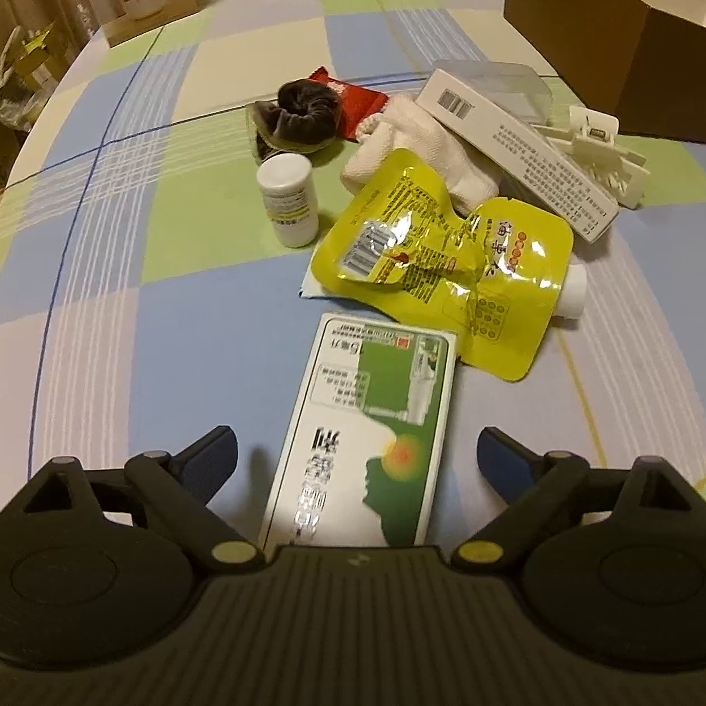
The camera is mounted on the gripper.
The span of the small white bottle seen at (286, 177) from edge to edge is 26 millimeters.
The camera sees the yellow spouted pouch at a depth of 177 millimeters.
